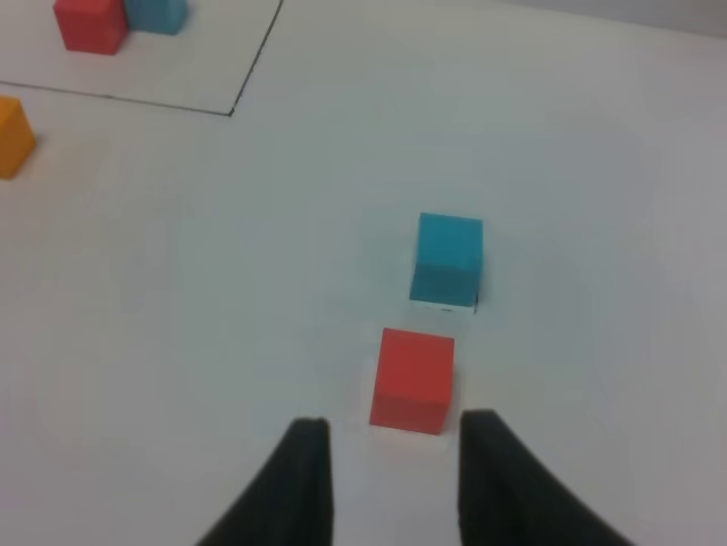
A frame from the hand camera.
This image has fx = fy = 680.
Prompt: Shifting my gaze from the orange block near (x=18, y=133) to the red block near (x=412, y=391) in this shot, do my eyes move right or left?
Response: Right.

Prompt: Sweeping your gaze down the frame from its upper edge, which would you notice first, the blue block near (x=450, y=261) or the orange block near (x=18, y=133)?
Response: The orange block.

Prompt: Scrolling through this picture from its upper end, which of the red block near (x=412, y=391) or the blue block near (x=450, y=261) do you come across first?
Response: The blue block.

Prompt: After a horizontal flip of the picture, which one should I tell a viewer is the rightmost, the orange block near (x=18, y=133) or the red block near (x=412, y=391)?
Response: The orange block.

